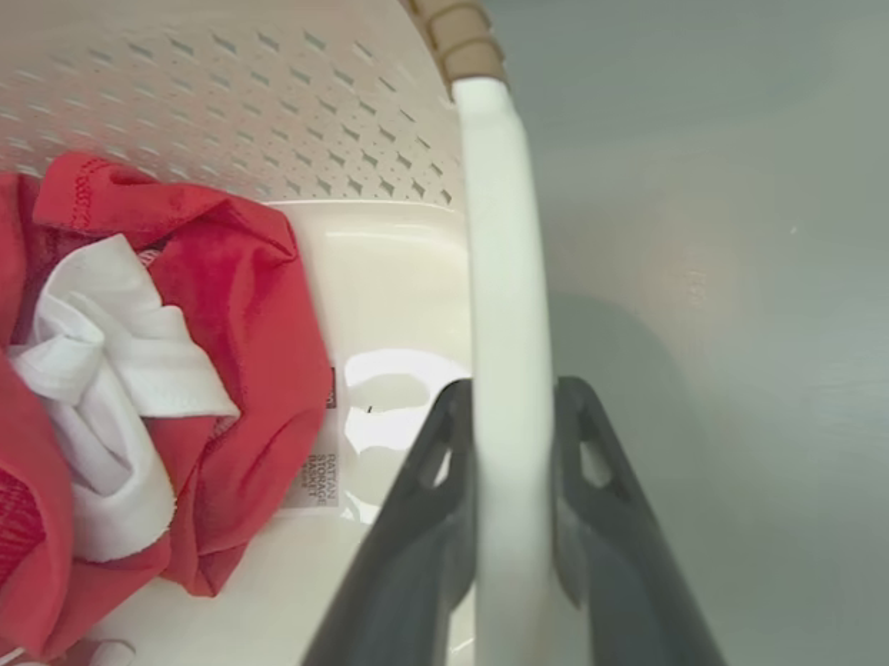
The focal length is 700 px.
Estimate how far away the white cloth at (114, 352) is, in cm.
20.5
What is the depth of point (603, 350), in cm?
36.3
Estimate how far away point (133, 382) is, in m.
0.198
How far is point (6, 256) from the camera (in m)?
0.207
